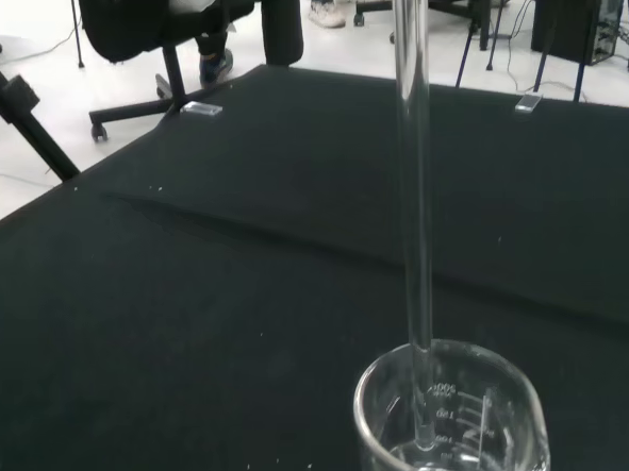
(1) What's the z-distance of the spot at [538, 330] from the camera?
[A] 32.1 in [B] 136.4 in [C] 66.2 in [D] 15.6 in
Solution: D
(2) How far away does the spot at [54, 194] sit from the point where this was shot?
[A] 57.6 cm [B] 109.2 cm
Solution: A
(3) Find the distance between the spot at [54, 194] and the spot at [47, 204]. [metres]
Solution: 0.018 m
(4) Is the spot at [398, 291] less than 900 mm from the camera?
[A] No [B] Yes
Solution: B
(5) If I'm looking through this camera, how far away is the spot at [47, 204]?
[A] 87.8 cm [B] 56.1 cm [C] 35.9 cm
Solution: B
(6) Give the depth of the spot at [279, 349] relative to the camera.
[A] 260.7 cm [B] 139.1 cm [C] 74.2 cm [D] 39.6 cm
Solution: D
